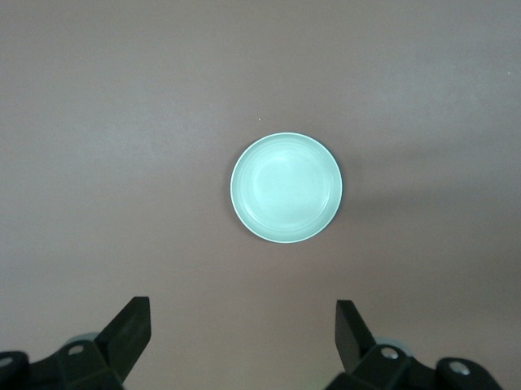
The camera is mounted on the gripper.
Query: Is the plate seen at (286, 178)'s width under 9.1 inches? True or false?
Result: True.
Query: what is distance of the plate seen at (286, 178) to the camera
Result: 20.9 inches.
